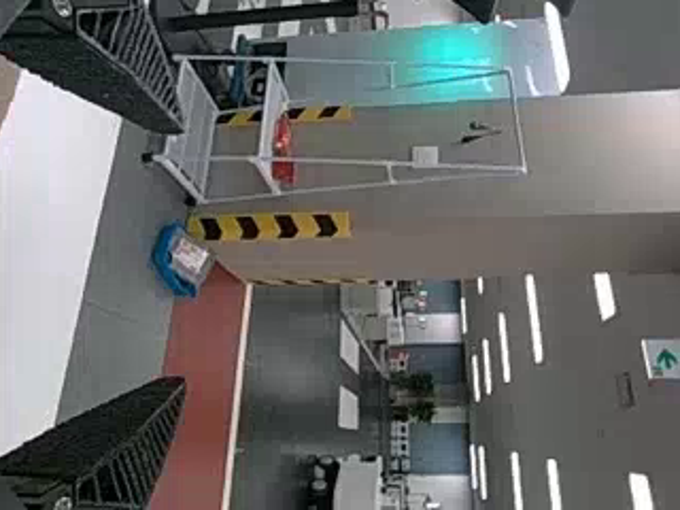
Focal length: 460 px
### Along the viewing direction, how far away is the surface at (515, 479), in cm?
761.7 cm

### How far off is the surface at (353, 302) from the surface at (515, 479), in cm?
421.2 cm

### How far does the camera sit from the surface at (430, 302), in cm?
1387.8 cm

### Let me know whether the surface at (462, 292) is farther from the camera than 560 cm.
yes

